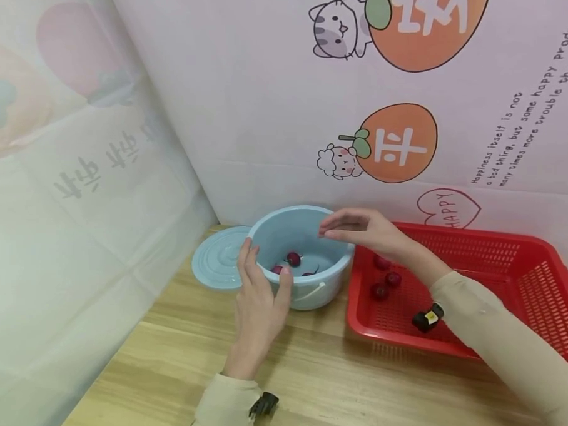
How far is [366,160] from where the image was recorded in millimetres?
504

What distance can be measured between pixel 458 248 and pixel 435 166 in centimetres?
23.8

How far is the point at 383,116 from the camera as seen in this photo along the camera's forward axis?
0.44m

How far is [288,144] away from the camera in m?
0.54

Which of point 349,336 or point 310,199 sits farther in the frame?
point 310,199

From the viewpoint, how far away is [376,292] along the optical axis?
568 millimetres

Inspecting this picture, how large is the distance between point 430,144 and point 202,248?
1.803 ft

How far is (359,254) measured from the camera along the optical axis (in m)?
0.56

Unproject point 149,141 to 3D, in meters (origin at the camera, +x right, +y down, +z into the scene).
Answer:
(-0.248, -0.148, 0.573)

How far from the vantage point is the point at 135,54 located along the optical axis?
50.1 centimetres

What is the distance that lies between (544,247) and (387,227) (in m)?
0.31

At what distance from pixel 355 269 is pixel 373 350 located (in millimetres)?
159

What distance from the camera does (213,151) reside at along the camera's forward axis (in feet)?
2.03

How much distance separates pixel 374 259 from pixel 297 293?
222mm

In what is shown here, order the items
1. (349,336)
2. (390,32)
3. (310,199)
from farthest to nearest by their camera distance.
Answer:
(310,199) > (349,336) > (390,32)

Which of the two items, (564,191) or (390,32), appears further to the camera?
(564,191)

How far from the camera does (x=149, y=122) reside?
56.2 centimetres

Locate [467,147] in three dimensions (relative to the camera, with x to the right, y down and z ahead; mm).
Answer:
(280, -112, 431)

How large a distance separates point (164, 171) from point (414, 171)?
1.582 ft

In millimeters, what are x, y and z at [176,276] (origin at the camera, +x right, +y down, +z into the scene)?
(-237, 158, 686)

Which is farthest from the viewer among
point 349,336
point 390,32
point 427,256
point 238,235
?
point 238,235

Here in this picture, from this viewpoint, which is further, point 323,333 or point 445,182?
point 323,333

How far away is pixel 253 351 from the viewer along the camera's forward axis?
41.7cm
